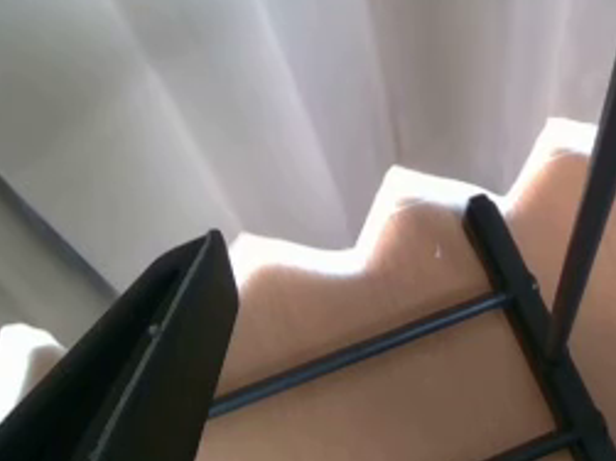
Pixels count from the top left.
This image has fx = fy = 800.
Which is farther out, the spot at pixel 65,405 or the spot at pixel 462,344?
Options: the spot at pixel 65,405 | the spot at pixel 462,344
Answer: the spot at pixel 462,344
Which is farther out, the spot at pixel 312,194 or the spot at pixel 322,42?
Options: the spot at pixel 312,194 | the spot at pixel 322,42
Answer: the spot at pixel 312,194
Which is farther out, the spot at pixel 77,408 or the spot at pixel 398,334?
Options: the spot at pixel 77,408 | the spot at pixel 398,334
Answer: the spot at pixel 398,334
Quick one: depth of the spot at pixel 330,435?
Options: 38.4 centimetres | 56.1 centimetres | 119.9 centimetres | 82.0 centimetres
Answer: 82.0 centimetres
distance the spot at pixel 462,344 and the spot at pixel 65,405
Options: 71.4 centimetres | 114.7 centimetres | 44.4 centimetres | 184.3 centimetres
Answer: 71.4 centimetres
